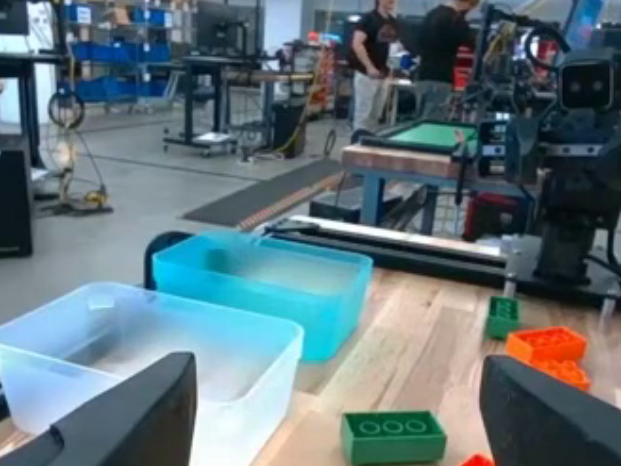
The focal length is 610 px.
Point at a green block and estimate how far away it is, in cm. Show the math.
Position in the image: (386, 436)
Edges: (342, 440), (446, 435)
Size in the image = √((446 - 342)² + (440 - 435)²) = 104 px
Real size ≈ 6.7 cm
Depth = focal length × real size / size in the image = 610 × 6.7 / 104 = 39.3 cm
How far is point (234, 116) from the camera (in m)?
5.112
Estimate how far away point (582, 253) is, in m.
0.689
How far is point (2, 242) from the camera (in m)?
3.040
